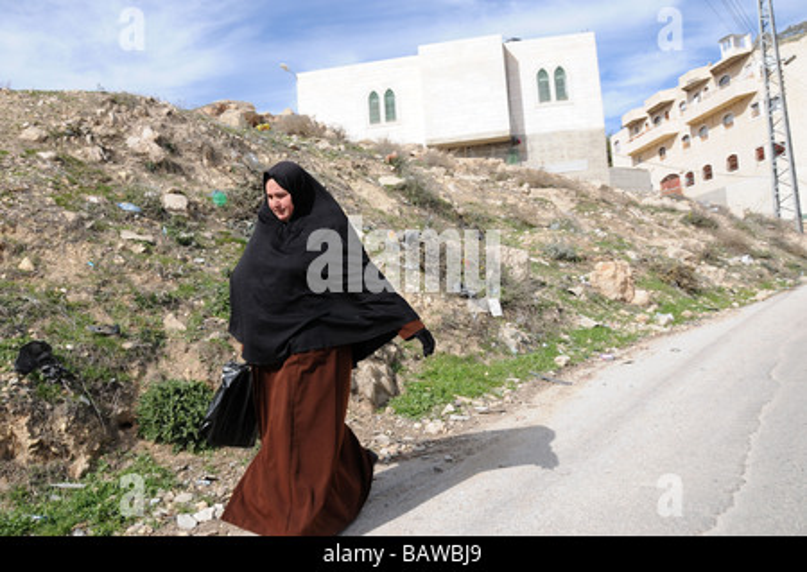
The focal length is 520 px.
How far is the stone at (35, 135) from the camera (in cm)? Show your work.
Edges: (20, 132), (48, 135)
Real size: about 37.0 cm
Size in pixels = sqrt((48 - 20)^2 + (135 - 132)^2) = 28 px
Distance = focal length * real size / size in pixels = 520 * 37.0 / 28 = 687.1 cm
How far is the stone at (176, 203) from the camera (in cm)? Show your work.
Edges: (161, 202), (189, 202)
Real size: about 36.0 cm
Size in pixels = 189 - 161 = 28 px
Distance = focal length * real size / size in pixels = 520 * 36.0 / 28 = 668.6 cm
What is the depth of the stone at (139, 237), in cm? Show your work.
Edges: (119, 234), (154, 239)
Real size: about 37.7 cm
Size in pixels = sqrt((154 - 119)^2 + (239 - 234)^2) = 35 px
Distance = focal length * real size / size in pixels = 520 * 37.7 / 35 = 560.1 cm
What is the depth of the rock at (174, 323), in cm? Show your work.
Edges: (164, 327), (186, 327)
Real size: about 20.5 cm
Size in pixels = 186 - 164 = 22 px
Distance = focal length * real size / size in pixels = 520 * 20.5 / 22 = 484.5 cm
